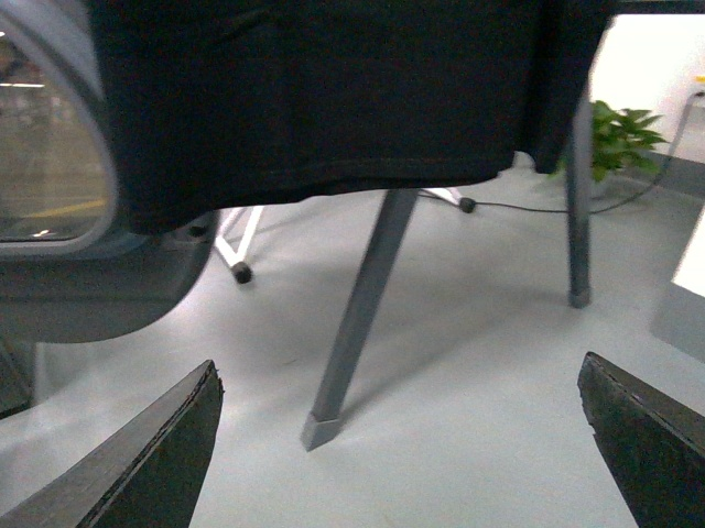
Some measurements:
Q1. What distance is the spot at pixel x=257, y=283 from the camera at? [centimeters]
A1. 106.3

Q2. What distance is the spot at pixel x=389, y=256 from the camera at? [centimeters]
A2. 53.1

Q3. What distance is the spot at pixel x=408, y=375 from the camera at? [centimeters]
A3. 80.8

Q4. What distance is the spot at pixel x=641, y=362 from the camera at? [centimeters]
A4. 81.1

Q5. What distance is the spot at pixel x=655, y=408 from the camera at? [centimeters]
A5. 7.8

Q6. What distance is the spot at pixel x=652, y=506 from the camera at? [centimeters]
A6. 7.9

